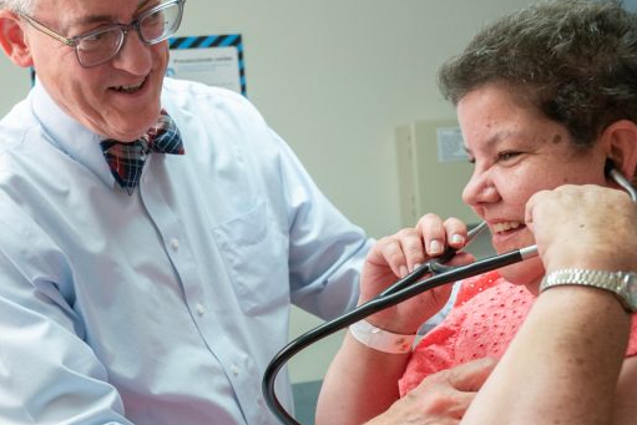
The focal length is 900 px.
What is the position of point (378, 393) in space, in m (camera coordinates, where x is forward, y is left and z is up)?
(1.26, -0.08, -0.25)

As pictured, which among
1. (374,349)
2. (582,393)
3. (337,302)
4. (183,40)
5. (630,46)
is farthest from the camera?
(183,40)

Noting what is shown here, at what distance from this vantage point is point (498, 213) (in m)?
1.05

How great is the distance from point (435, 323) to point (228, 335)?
32 cm

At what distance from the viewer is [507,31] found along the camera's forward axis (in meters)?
1.03

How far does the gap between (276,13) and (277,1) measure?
4cm

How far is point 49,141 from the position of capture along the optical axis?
1373 millimetres

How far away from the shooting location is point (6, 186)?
4.24 ft

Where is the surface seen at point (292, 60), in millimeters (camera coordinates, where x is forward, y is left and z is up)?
(2972, 84, 497)

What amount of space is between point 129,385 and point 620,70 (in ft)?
2.58

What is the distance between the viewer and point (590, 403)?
766mm

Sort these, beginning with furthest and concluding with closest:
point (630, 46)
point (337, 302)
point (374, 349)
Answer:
point (337, 302) → point (374, 349) → point (630, 46)

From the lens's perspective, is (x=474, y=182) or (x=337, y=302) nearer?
(x=474, y=182)

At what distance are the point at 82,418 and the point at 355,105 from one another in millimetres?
2032

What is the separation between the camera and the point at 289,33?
2966 mm

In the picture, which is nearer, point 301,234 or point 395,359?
point 395,359

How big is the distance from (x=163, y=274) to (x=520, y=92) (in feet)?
2.07

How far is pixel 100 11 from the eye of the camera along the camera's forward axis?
1241 millimetres

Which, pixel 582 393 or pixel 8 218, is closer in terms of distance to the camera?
pixel 582 393

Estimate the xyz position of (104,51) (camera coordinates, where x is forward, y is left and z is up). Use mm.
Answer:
(1267, 295, 222)

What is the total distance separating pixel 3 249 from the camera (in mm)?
1228

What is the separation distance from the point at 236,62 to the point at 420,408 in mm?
2063

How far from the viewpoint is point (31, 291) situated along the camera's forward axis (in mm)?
1220
